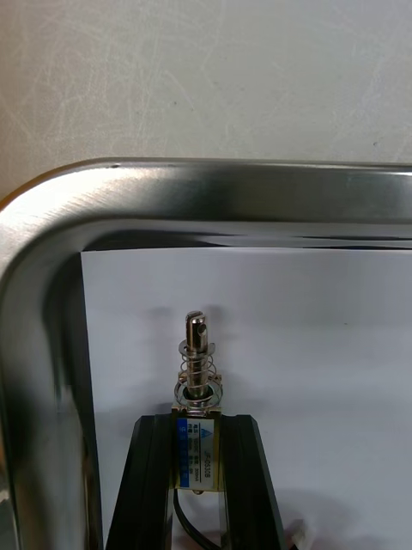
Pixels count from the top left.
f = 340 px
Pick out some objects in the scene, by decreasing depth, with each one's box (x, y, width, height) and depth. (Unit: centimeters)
1. white paper sheet: [82, 248, 330, 302], 10.8 cm
2. stainless steel tray: [0, 159, 412, 391], 9.5 cm

